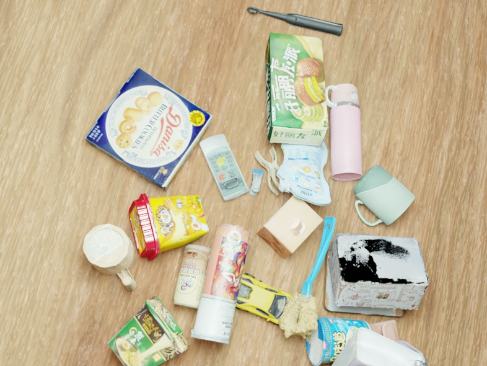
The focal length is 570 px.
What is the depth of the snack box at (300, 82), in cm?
116.8
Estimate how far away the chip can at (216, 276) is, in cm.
105.9
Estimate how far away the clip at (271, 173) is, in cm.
116.3
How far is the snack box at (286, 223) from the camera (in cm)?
112.5
